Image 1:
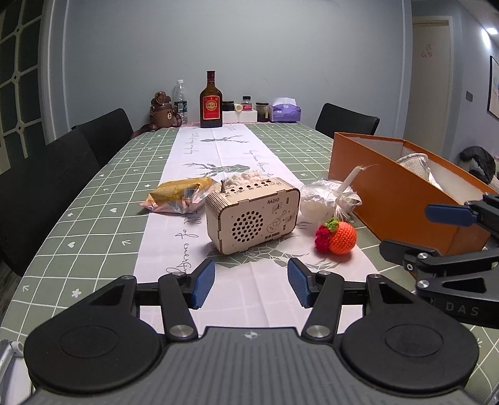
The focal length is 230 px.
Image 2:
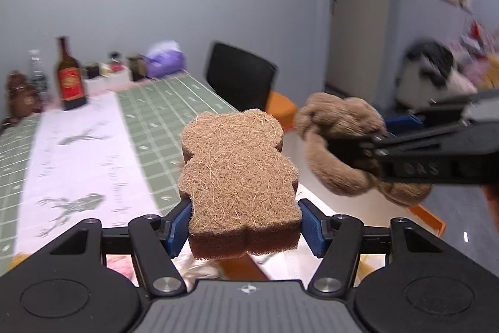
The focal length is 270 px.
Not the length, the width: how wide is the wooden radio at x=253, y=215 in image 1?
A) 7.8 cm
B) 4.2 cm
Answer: A)
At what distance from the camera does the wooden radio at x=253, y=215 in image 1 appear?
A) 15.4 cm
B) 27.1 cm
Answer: B)
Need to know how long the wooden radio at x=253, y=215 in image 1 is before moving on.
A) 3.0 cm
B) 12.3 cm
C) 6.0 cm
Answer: B)
